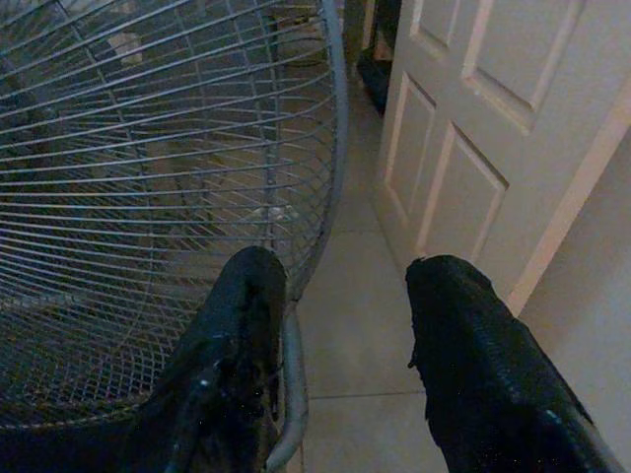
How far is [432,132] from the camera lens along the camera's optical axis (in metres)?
0.881

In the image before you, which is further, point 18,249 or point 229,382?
point 18,249

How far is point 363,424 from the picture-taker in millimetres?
841

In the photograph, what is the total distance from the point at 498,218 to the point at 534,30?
28.7 cm

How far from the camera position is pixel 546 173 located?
1.838 ft

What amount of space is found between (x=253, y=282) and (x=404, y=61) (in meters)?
1.036

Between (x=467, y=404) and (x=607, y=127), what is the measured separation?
1.742 feet

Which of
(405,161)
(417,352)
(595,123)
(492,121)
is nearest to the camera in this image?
(417,352)

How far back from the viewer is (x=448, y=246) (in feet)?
2.756

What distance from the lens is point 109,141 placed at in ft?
0.600

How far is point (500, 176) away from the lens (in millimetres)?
669

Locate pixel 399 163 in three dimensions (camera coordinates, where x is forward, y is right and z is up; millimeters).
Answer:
(1049, 220, 181)

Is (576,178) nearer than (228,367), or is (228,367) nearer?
(228,367)

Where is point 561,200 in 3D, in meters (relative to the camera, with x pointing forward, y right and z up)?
(0.538, 0.331, 0.042)

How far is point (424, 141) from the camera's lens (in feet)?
3.008

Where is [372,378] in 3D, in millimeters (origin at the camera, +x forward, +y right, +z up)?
(893, 125, -328)

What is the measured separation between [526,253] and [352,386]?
1.553 ft

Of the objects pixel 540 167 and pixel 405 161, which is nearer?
pixel 540 167

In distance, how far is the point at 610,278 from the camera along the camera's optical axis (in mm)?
597

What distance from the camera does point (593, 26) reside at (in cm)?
47.4

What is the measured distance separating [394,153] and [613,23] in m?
0.647

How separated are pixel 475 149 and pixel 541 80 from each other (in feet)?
0.623

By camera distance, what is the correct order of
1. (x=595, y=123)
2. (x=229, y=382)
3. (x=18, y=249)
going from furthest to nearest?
(x=595, y=123) → (x=18, y=249) → (x=229, y=382)
